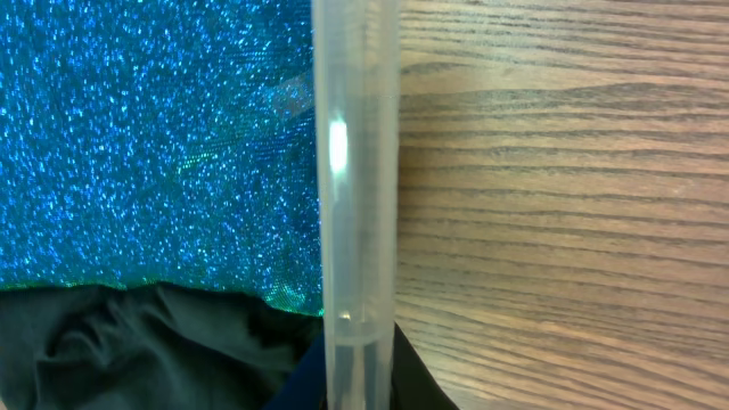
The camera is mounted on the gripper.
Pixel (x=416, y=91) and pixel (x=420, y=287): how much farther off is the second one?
About 2.7 centimeters further away.
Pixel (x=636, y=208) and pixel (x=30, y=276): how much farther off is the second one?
About 3.2 centimeters further away.
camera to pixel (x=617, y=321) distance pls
It's 18.3 centimeters away.
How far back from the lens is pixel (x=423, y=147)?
It's 17.8 centimeters away.
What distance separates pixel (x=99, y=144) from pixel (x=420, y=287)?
The distance is about 17.5 centimeters.
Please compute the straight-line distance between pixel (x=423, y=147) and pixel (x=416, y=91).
Straight line: 2.6 centimeters.
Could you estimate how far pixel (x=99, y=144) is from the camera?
Somewhere near 17.5 centimeters.
